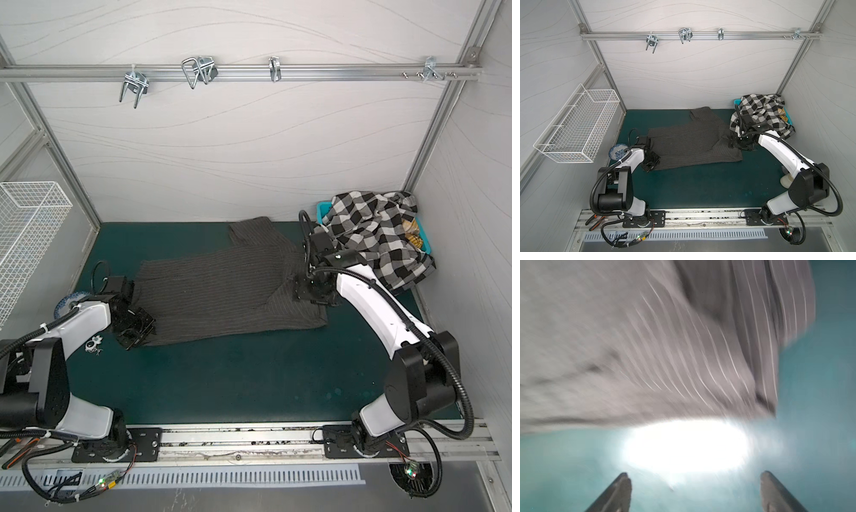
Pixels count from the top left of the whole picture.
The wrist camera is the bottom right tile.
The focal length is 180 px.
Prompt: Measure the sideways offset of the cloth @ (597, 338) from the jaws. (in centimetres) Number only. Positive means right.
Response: -12

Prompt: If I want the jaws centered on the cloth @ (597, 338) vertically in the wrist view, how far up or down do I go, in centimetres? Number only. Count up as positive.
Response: 3

